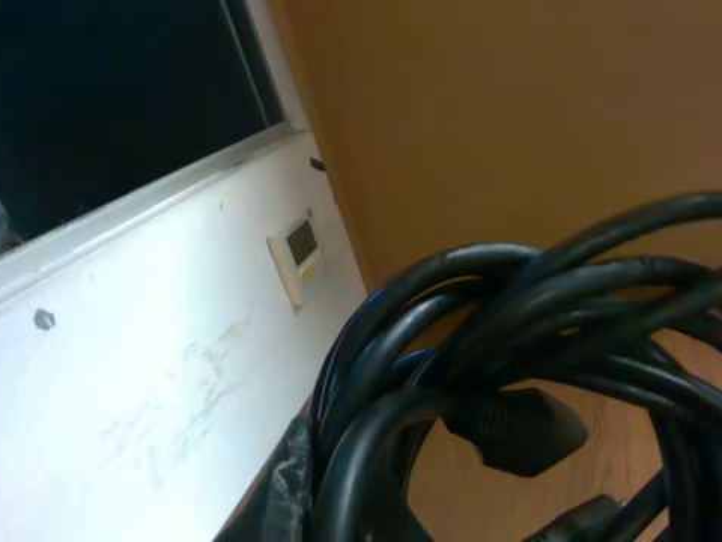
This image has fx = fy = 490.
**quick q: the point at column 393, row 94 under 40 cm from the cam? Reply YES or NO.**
NO

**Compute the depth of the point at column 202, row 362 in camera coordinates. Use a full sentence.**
The point at column 202, row 362 has a depth from the camera of 58.7 cm.

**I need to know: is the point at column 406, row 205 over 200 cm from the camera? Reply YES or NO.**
NO

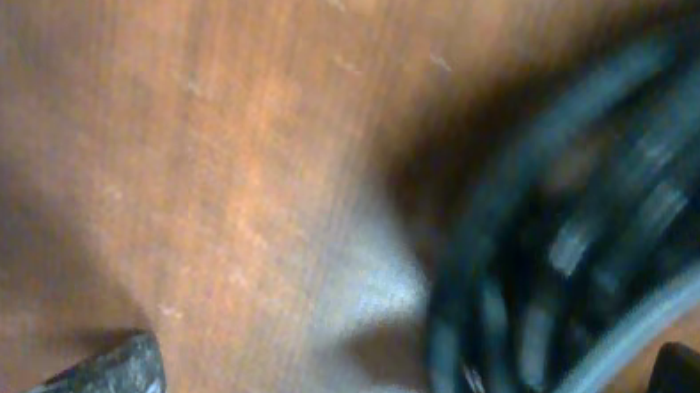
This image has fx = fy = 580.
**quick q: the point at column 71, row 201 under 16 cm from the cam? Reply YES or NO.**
YES

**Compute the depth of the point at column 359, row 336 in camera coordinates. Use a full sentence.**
The point at column 359, row 336 has a depth from the camera of 10.1 cm.

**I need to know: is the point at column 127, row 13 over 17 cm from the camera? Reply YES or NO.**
NO

